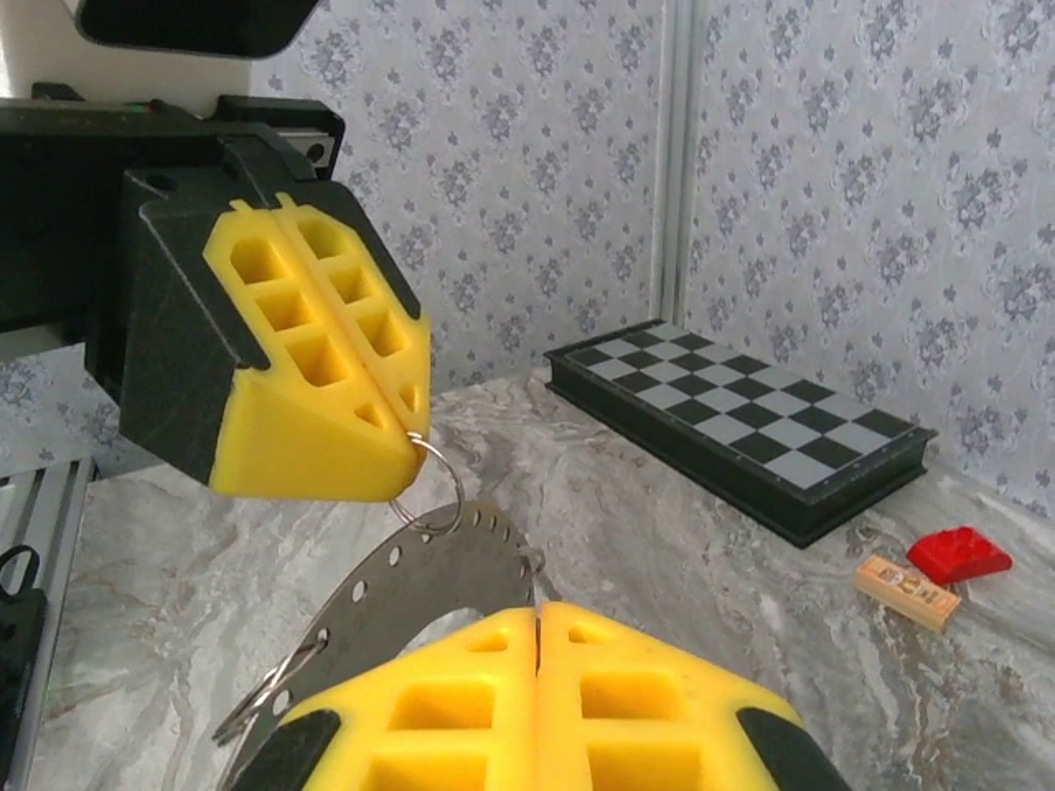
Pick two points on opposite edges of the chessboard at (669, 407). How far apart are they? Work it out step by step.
Real span ≈ 36.5 cm
Opposite edges: (548, 357), (884, 496)
Span in pixels = √((884 − 548)² + (496 − 357)²) = 364 px
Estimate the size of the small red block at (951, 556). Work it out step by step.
Real span ≈ 5.7 cm
Opposite edges: (916, 565), (994, 545)
Span in pixels = √((994 − 916)² + (565 − 545)²) = 81 px
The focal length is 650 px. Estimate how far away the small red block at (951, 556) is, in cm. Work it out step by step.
Depth = focal length × real span / span in pixels = 650 × 5.7 / 81 = 45.7 cm
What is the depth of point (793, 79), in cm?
66.6
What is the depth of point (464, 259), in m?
0.767
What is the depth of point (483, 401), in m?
0.736
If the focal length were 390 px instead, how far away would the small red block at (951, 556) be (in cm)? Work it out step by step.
Depth = focal length × real span / span in pixels = 390 × 5.7 / 81 = 27.4 cm
